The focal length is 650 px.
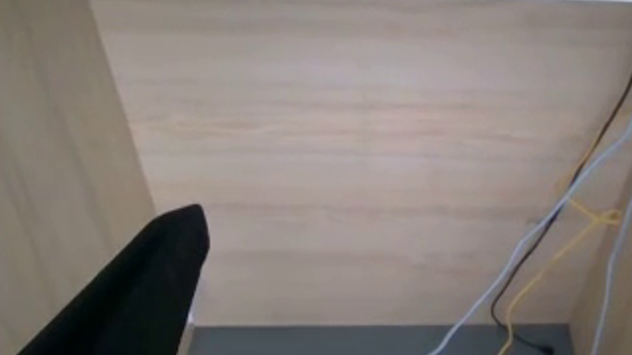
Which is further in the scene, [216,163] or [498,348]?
[498,348]

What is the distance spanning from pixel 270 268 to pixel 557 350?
0.58 m

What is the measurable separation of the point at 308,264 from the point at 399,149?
0.30 metres

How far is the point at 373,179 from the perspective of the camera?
1.07 meters

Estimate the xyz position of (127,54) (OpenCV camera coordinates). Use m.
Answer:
(-0.241, -0.156, 0.953)

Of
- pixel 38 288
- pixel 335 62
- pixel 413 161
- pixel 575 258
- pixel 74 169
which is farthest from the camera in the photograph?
pixel 575 258

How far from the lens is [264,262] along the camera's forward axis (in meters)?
1.21

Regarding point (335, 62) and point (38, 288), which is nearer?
point (38, 288)

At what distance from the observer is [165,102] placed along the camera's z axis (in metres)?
1.00

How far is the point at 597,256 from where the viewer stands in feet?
3.73

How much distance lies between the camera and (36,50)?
78.9cm

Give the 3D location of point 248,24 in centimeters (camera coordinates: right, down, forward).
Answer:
(-8.1, -19.1, 91.0)

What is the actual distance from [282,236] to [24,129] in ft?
1.64

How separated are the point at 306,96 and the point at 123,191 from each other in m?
0.29

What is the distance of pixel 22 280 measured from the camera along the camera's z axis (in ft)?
2.38

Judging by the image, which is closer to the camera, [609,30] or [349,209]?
[609,30]

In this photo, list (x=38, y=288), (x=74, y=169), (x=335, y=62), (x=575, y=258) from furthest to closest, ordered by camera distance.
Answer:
(x=575, y=258), (x=335, y=62), (x=74, y=169), (x=38, y=288)

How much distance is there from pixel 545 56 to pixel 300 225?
19.00 inches

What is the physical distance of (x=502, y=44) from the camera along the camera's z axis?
0.90m

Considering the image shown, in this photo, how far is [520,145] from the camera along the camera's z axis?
1002mm

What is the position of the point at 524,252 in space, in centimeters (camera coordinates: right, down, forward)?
(37.3, 13.6, 115.3)

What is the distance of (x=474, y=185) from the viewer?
41.73 inches

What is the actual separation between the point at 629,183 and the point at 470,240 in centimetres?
28.3
